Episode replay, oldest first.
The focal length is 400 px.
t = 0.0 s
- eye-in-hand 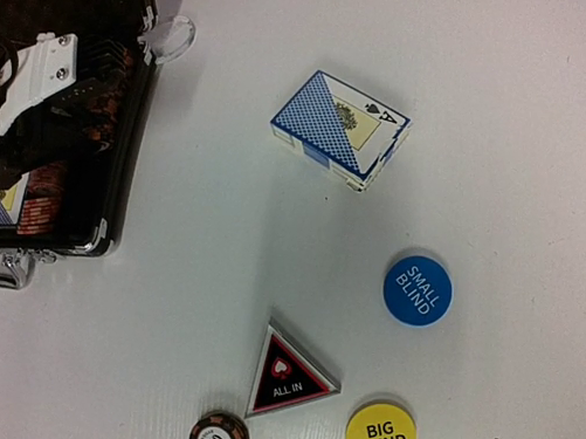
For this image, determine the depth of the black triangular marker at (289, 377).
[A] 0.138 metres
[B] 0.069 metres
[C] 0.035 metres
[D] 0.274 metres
[D] 0.274 metres
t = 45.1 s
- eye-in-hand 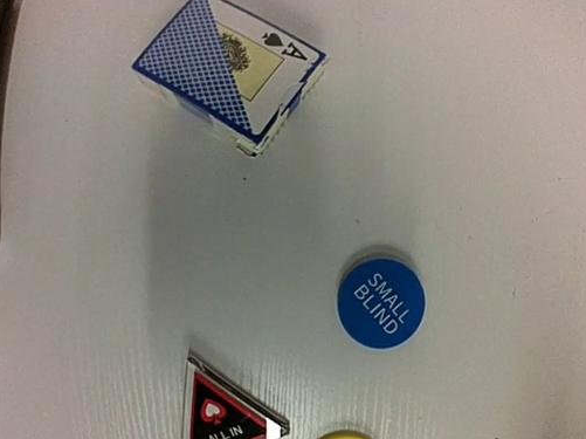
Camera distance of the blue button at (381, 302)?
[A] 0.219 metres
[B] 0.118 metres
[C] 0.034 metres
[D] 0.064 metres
[A] 0.219 metres
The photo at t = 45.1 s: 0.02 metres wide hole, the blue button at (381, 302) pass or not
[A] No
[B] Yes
[A] No
